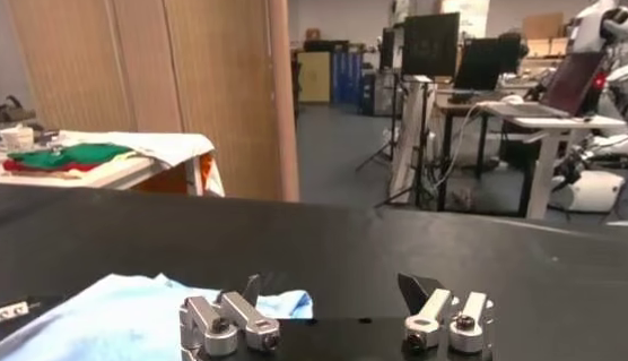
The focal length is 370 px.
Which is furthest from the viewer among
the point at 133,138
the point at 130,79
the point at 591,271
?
the point at 130,79

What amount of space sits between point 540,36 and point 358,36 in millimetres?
2904

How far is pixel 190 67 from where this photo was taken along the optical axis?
185.8 centimetres

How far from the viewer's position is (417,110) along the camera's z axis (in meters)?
2.385

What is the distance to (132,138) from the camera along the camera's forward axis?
1.215 meters

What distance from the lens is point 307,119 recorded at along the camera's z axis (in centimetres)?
599.3

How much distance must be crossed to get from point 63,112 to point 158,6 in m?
1.043

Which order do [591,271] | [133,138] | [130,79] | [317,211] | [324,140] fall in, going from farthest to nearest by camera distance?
1. [324,140]
2. [130,79]
3. [133,138]
4. [317,211]
5. [591,271]

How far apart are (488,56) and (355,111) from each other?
3.089 meters

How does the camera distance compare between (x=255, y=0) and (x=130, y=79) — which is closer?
(x=255, y=0)

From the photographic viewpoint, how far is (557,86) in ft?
5.378

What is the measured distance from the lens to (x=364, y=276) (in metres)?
0.471

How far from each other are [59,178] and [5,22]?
3295 millimetres

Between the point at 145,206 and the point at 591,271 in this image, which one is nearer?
the point at 591,271

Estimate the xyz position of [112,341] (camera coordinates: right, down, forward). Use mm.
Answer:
(-176, 140, 316)

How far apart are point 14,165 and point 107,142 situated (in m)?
0.240

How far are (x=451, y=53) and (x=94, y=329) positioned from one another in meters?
2.056

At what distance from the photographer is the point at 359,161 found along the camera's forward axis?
3784mm

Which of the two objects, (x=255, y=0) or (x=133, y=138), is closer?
(x=133, y=138)

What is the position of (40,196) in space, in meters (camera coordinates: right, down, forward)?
(-0.579, 0.034, 0.776)

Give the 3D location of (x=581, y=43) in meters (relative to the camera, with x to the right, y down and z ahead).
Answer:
(1.648, -0.841, 2.312)

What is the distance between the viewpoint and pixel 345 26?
22.177 feet

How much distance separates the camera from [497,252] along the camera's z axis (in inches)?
20.26
